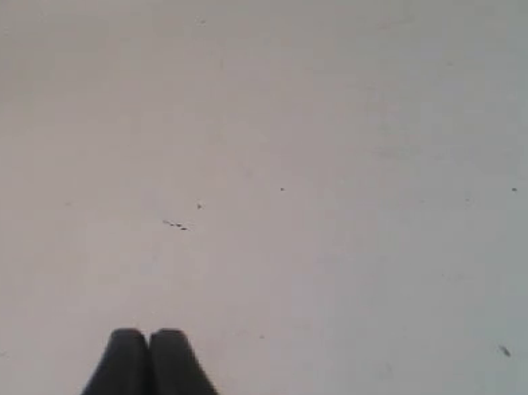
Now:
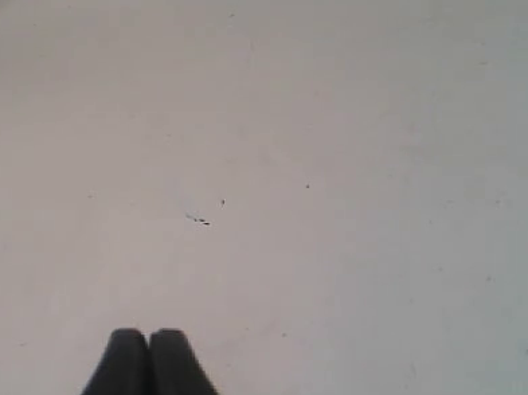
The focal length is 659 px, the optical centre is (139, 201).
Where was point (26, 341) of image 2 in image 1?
[6, 350]
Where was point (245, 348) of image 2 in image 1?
[224, 349]
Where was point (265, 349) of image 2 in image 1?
[244, 350]
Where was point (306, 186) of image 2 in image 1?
[281, 188]
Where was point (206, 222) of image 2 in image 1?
[183, 226]
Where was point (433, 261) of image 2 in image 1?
[404, 258]
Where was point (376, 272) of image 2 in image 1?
[350, 270]
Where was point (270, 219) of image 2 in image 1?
[246, 222]
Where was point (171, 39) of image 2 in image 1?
[144, 46]
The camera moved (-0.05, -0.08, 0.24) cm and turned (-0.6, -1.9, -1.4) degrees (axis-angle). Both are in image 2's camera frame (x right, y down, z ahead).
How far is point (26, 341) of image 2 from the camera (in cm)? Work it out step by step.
In image 1: (6, 350)
Lens distortion: small
Without the rotation = (6, 350) rotated by (0.6, 1.9, 1.4) degrees = (25, 339)
Shift in y = 339 - 341 = -2 px, too small to triangulate
Depth ~ 26.6 cm
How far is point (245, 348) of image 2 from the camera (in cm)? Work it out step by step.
In image 1: (224, 349)
Lens distortion: small
Without the rotation = (224, 349) rotated by (0.6, 1.9, 1.4) degrees = (243, 345)
Shift in y = 345 - 348 = -3 px, too small to triangulate
Depth ~ 24.1 cm
